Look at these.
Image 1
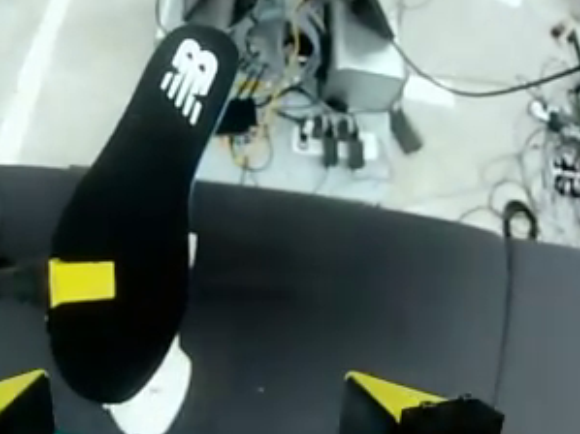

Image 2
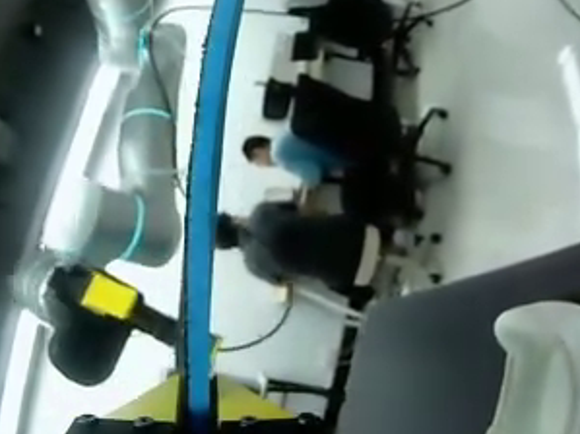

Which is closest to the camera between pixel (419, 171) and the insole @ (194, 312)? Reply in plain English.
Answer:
The insole @ (194, 312) is closest.
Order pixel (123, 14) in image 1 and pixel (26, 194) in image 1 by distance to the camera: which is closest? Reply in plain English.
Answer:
Closer: pixel (26, 194) in image 1
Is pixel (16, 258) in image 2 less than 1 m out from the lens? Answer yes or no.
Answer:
No
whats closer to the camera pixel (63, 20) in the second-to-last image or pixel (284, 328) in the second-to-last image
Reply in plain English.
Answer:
It looks like pixel (284, 328) in the second-to-last image is nearer.
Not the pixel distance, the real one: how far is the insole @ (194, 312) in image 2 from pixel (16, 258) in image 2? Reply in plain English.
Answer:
Straight line: 3.29 m.
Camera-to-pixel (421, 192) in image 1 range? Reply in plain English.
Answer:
I'd say 1.43 m.
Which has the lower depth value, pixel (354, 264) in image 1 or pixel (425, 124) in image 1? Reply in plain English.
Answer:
Pixel (354, 264) in image 1 is the nearer one.
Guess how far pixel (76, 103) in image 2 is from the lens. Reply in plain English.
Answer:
Somewhere near 2.89 m.
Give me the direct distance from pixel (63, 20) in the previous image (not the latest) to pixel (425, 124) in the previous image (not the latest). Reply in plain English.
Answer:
The distance is about 1.58 m.
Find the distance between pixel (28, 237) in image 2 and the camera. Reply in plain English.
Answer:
2.67 m or so.
